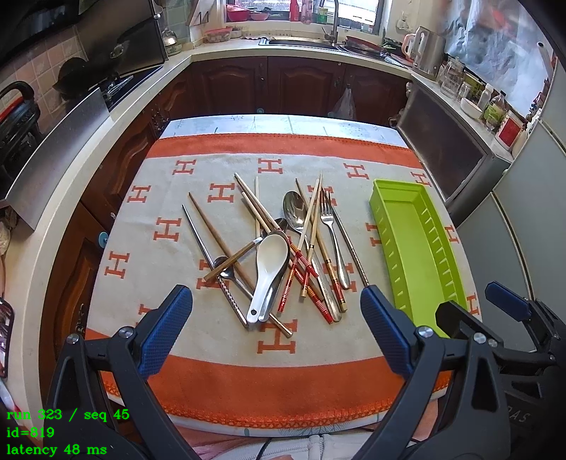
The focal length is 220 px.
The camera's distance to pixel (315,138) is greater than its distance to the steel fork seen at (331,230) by 0.140m.
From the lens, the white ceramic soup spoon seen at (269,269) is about 0.282m away.
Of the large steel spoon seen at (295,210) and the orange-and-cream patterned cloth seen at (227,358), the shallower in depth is the orange-and-cream patterned cloth.
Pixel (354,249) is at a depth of 0.315m.
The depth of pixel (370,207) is 0.363m.
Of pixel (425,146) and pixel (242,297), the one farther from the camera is pixel (425,146).
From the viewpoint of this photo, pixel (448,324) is 0.089m away.
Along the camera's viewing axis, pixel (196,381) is 0.200m out.
